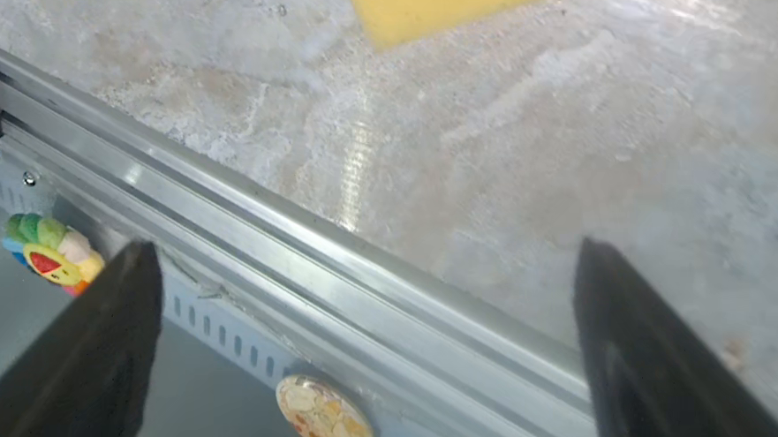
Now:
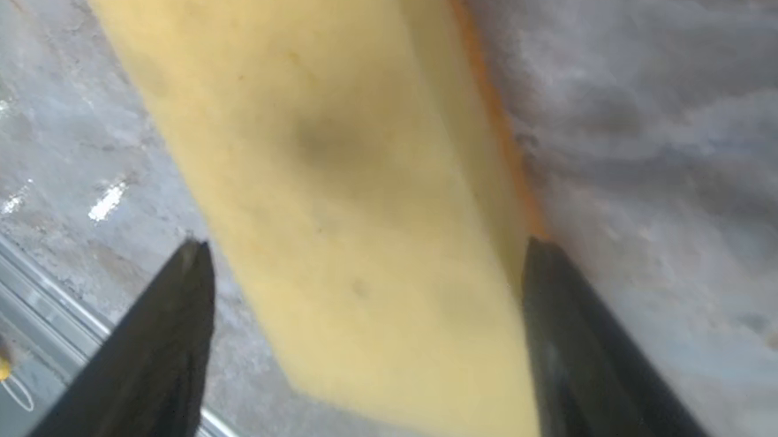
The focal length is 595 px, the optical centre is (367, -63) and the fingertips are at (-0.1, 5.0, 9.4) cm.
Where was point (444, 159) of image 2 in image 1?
out of view
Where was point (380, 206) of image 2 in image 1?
out of view
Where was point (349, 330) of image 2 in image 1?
out of view
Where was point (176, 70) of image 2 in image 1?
out of view
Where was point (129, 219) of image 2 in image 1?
[230, 22]
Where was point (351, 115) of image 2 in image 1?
out of view
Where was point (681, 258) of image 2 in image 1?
out of view
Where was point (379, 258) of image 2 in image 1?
out of view
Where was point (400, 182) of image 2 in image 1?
out of view
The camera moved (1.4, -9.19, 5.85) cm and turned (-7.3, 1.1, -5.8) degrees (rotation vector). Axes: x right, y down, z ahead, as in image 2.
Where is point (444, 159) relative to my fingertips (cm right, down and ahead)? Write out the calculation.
In image 1: out of view, so can't triangulate
Depth by eye ≈ 8.9 cm
Right of the camera ≈ 1.2 cm
Down from the camera ≈ 3.1 cm
From the fingertips = (right, down, depth) - fingertips = (1.2, 3.1, 8.9) - (-0.1, 5.0, 9.4) = (1.3, -1.9, -0.5) cm
Between the fingers? no
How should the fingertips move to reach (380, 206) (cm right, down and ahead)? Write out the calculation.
In image 1: out of view, so can't triangulate
Depth by eye ≈ 9.9 cm
Right of the camera ≈ 0.2 cm
Down from the camera ≈ 4.2 cm
From the fingertips = (right, down, depth) - fingertips = (0.2, 4.2, 9.9) - (-0.1, 5.0, 9.4) = (0.3, -0.8, 0.5) cm
Between the fingers? maybe
